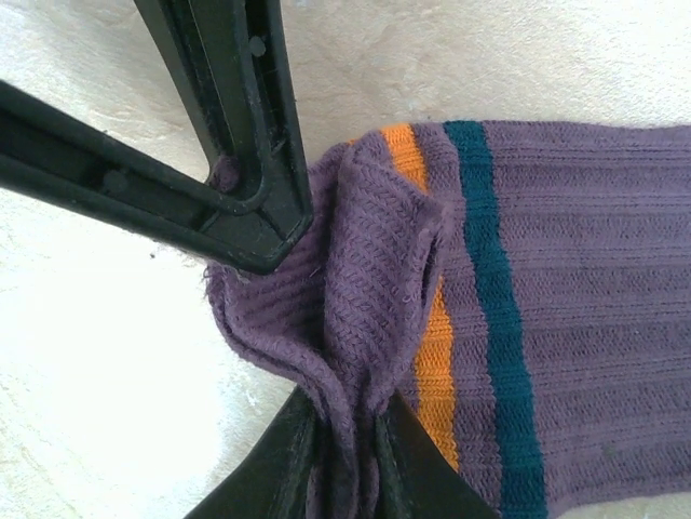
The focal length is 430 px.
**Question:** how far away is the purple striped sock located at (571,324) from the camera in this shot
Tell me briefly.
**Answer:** Roughly 10.1cm.

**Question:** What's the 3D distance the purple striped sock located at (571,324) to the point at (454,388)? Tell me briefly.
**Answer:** About 3.4cm, straight-line.

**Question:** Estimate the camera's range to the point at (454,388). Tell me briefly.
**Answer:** 9.3cm, roughly.

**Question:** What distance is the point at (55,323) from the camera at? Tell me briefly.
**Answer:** The depth is 10.8cm.

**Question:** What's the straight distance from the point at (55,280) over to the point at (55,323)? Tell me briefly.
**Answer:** About 1.1cm, straight-line.

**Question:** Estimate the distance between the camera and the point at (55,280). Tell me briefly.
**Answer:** Looks like 10.9cm.

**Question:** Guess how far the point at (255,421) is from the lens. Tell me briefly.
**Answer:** Approximately 10.5cm.

